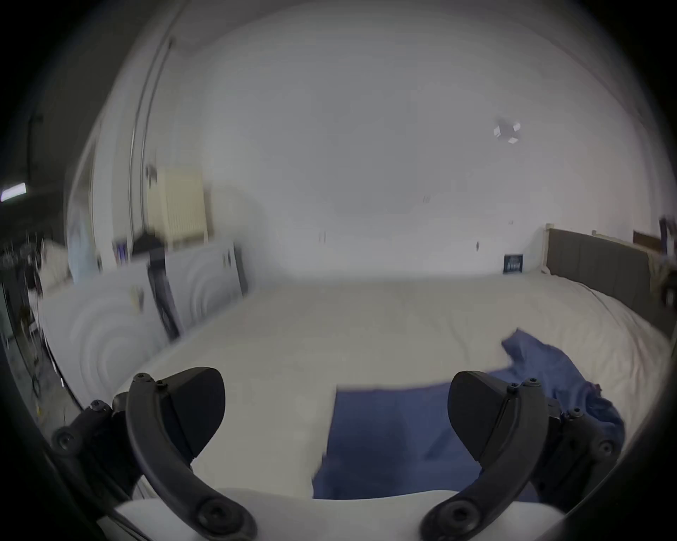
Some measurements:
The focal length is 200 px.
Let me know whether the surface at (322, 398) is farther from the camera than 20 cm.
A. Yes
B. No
A. Yes

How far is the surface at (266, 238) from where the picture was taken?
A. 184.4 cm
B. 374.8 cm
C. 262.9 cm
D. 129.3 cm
D. 129.3 cm

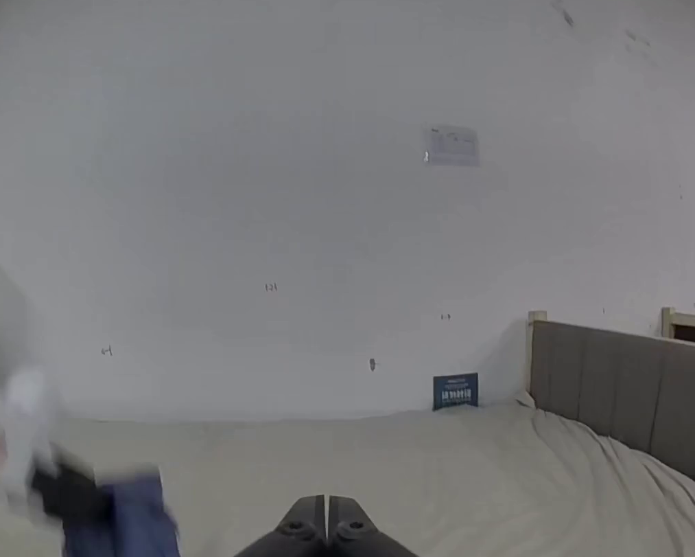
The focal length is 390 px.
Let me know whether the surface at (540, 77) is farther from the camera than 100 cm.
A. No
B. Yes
B. Yes

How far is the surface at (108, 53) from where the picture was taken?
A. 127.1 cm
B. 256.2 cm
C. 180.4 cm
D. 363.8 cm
A. 127.1 cm

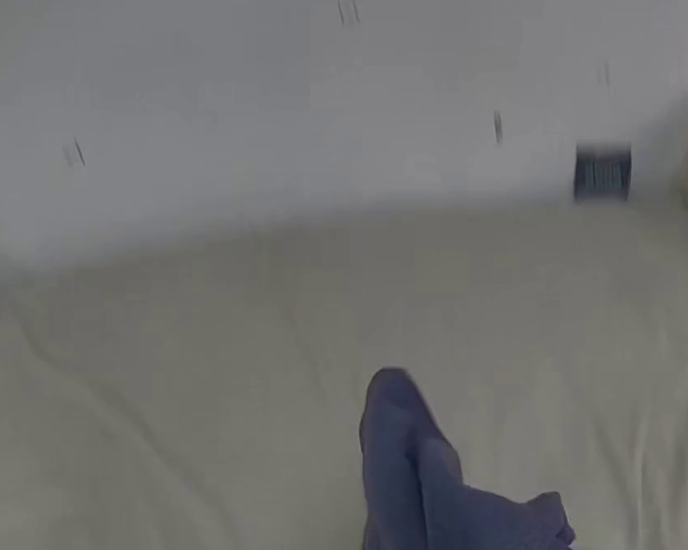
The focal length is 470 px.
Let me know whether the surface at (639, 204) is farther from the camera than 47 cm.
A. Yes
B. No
A. Yes

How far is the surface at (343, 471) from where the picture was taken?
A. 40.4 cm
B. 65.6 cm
A. 40.4 cm

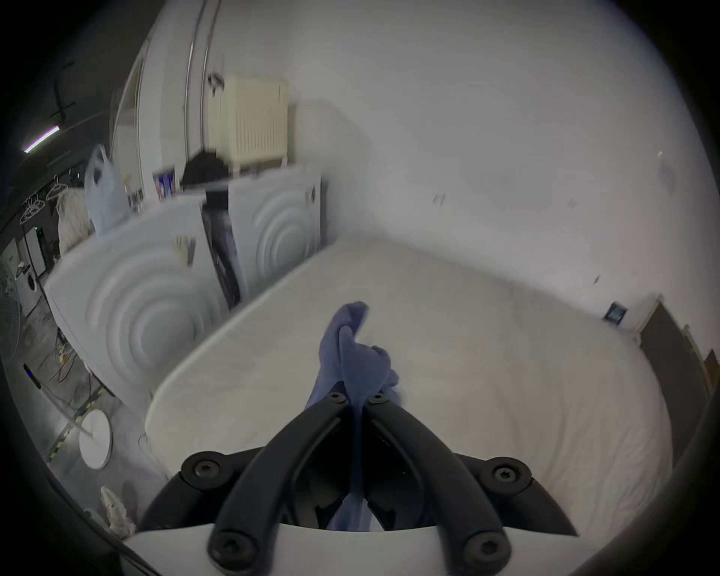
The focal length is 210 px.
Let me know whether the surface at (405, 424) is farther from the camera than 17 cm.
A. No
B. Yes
A. No

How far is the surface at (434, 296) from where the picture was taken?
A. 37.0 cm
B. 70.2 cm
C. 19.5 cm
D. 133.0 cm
B. 70.2 cm

